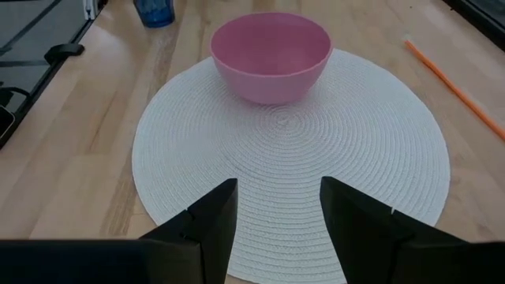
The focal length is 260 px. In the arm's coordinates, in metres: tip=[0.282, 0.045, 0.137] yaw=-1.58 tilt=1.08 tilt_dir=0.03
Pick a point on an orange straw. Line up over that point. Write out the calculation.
Orange straw: at (493, 125)
Going straight down, the gripper lands at: (278, 273)
Offset right in the image ≈ 0.271 m
Offset up in the image ≈ 0.161 m
Image right, in the arm's axes = (cos(yaw), sin(yaw)) = (cos(-1.58), sin(-1.58)) = (-0.009, -1.000)
Image up, in the arm's axes = (-sin(yaw), cos(yaw)) = (1.000, -0.009)
Move = offset right × image right + offset up × image up = 0.271 × (-0.009, -1.000) + 0.161 × (1.000, -0.009) = (0.159, -0.272) m
Target = tip + move = (0.282, 0.045) + (0.159, -0.272) = (0.441, -0.227) m
Length of the move = √(0.159² + (-0.272)²) = 0.315 m
Already lined up (within 0.02 m)? 0.315 ≥ 0.02, so no
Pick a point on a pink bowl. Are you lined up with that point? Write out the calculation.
Pink bowl: at (271, 46)
Going straight down, the gripper lands at: (278, 273)
Offset right in the image ≈ 0.006 m (as if seen from straight overhead; perspective puts the point's pixel left of the landing spot)
Offset up in the image ≈ 0.294 m
Image right, in the arm's axes = (cos(yaw), sin(yaw)) = (cos(-1.58), sin(-1.58)) = (-0.009, -1.000)
Image up, in the arm's axes = (-sin(yaw), cos(yaw)) = (1.000, -0.009)
Move = offset right × image right + offset up × image up = 0.006 × (-0.009, -1.000) + 0.294 × (1.000, -0.009) = (0.294, -0.009) m
Target = tip + move = (0.282, 0.045) + (0.294, -0.009) = (0.576, 0.036) m
Length of the move = √(0.294² + (-0.009)²) = 0.294 m
Lined up (within 0.02 m)? 0.294 ≥ 0.02, so no
